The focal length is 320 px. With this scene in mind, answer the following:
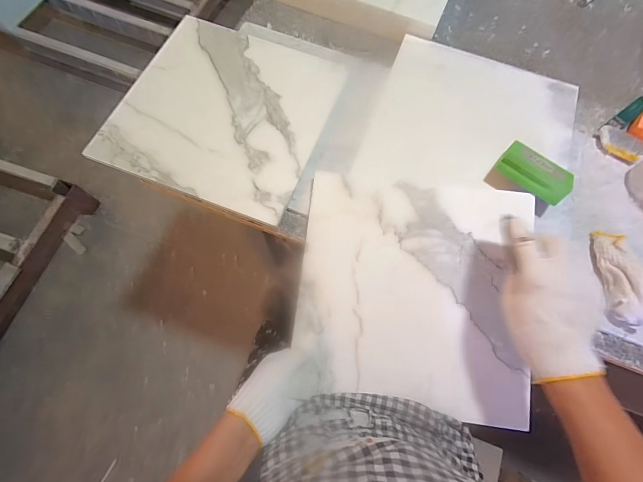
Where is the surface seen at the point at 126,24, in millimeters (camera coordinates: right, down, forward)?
(-872, -966, 1458)

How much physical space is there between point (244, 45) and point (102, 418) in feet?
3.842

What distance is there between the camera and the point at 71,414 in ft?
3.392

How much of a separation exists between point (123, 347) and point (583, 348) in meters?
1.246

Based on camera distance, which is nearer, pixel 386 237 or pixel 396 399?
pixel 396 399

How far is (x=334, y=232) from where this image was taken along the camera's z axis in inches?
17.07

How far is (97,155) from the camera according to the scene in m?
0.457

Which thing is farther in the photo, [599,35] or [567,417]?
[599,35]

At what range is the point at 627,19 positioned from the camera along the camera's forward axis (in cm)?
60.8

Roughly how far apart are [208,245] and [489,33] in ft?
3.454

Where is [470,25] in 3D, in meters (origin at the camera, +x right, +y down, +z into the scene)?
(0.279, -0.404, 0.598)

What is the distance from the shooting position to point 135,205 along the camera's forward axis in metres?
1.243

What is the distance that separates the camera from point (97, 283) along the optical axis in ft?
3.806

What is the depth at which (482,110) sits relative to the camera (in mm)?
508

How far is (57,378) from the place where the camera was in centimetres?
106.8

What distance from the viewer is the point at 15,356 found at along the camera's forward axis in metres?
1.082

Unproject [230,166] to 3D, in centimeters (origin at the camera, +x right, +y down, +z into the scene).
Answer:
(-13.0, -10.7, 46.4)

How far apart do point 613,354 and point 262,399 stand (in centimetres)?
44.8

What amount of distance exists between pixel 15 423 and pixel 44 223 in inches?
24.93

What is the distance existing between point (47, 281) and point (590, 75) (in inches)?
63.03

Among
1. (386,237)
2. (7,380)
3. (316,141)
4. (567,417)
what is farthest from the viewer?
(7,380)

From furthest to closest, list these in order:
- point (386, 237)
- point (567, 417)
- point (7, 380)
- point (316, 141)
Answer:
point (7, 380) > point (316, 141) > point (386, 237) > point (567, 417)

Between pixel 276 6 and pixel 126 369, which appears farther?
pixel 126 369
